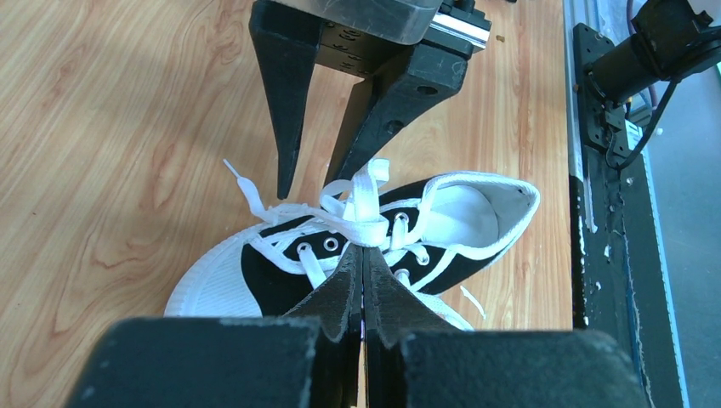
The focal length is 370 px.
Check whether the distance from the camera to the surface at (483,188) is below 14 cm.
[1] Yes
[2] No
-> [2]
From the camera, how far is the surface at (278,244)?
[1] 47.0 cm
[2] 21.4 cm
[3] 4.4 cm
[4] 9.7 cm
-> [2]
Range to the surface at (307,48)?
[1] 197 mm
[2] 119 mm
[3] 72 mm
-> [2]
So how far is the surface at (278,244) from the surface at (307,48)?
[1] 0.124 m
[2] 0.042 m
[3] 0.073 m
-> [1]
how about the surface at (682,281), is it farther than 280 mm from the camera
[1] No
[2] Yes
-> [2]
